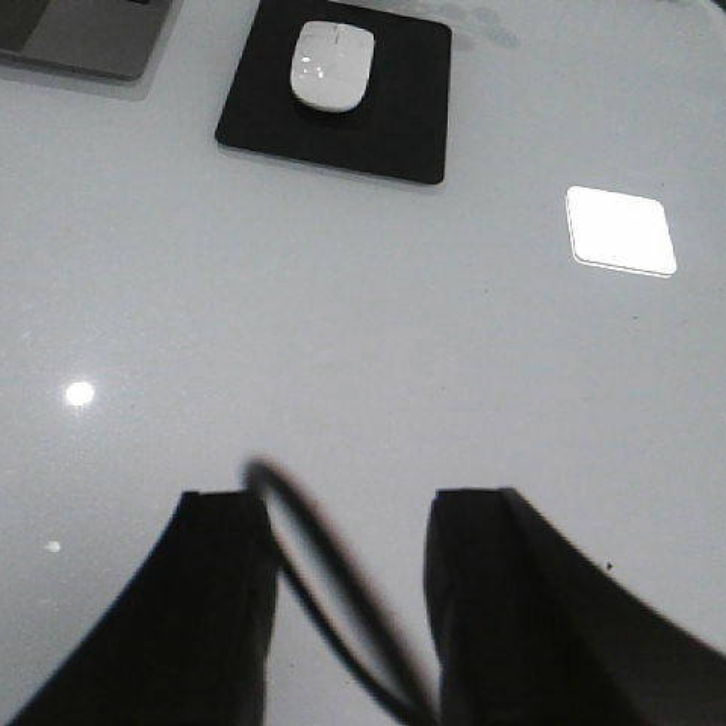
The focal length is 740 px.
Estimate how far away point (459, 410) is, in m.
0.42
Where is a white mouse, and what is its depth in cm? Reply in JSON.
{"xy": [331, 52], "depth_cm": 56.6}
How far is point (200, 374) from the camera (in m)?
0.41
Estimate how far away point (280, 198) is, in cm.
49.8
